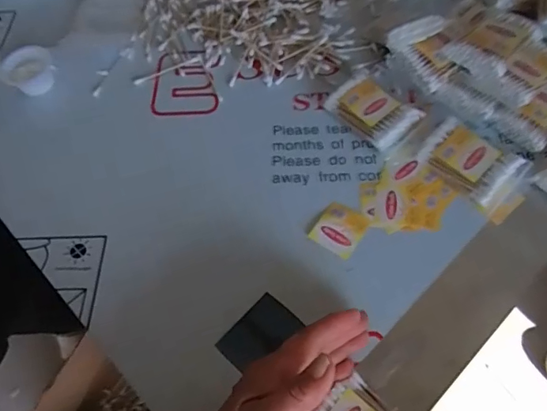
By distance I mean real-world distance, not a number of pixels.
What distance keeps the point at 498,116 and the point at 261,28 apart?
258 millimetres

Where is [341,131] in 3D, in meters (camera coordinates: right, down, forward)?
(0.065, -0.072, 0.474)

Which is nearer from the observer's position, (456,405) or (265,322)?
(265,322)

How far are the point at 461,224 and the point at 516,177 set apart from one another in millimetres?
65

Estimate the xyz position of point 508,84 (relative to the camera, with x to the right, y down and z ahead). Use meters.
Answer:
(0.211, -0.109, 0.439)

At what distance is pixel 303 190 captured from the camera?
445mm

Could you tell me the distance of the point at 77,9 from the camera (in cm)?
58.2

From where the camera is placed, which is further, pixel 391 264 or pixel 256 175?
pixel 256 175

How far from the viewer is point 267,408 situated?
0.280 metres

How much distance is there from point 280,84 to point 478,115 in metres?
0.194

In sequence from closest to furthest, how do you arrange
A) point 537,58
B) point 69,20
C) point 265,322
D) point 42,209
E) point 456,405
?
point 265,322
point 537,58
point 42,209
point 69,20
point 456,405

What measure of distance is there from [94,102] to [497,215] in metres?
0.408

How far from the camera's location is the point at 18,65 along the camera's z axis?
0.520m

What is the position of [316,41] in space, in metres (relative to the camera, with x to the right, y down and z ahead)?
(0.045, -0.172, 0.514)

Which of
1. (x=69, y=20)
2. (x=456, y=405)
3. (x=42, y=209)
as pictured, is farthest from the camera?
(x=456, y=405)

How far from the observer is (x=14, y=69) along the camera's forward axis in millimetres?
515

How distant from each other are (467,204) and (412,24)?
0.584 feet

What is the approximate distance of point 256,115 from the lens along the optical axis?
0.487 m

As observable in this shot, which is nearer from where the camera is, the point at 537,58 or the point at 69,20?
the point at 537,58

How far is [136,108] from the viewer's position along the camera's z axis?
0.507 m

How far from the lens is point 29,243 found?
0.436 meters

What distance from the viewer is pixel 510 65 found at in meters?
0.445

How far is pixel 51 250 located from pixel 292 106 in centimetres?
26.4
